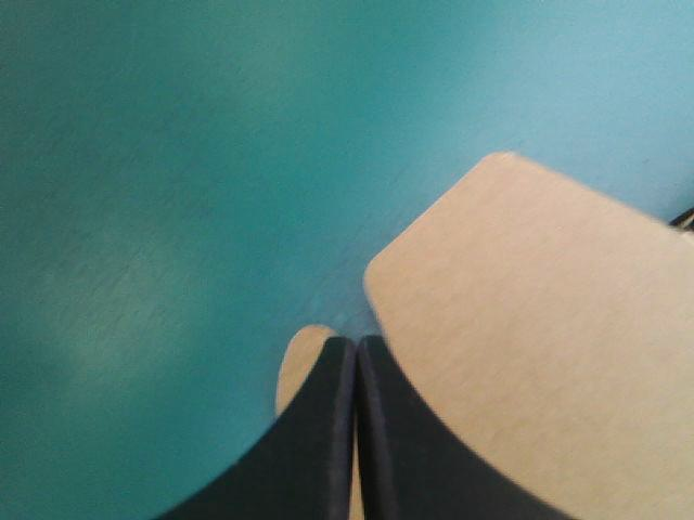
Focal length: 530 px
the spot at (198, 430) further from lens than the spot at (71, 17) no
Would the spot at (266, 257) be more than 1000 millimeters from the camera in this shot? no
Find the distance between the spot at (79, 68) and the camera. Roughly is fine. about 468 millimeters
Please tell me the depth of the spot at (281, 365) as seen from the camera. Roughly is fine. about 379 millimeters
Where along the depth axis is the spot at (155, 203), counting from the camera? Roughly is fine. about 425 millimeters
